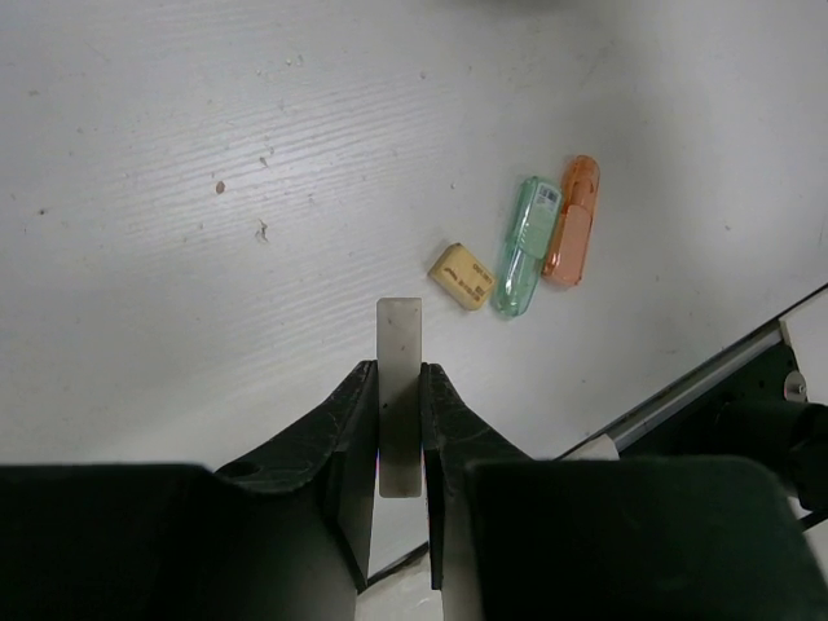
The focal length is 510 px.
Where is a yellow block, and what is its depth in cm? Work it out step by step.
Pixel: (461, 274)
Opposite edges: (441, 256), (487, 298)
Apparent size = √((487 - 441)² + (298 - 256)²) = 62 px
True size ≈ 3.5 cm
Depth = focal length · true size / apparent size = 510 · 3.5 / 62 = 28.8 cm
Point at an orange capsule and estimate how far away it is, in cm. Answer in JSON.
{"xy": [571, 238], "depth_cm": 30.7}
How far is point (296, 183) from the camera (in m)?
0.25
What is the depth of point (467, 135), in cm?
29.3
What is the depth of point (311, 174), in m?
0.25
